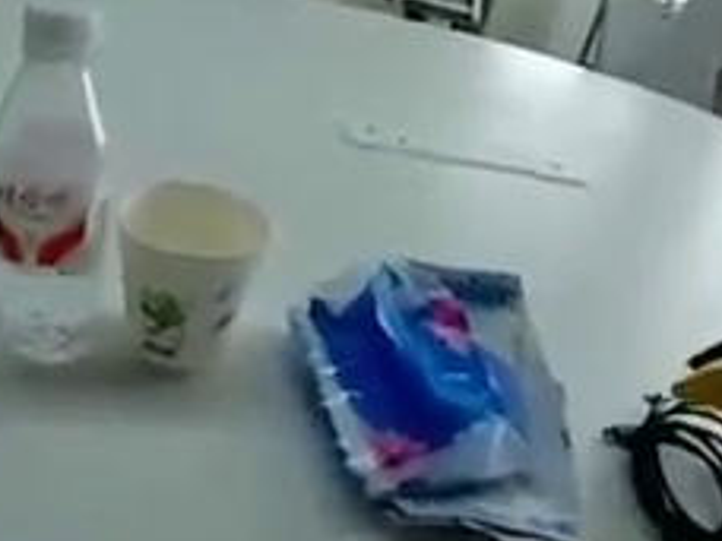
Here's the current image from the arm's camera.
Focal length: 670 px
**Question:** Give an estimate of the overall length of the paper cup.
**Answer:** About 3.5 in.

**Question:** What gripper opening do I need for the paper cup?
**Answer:** About 2.4 in.

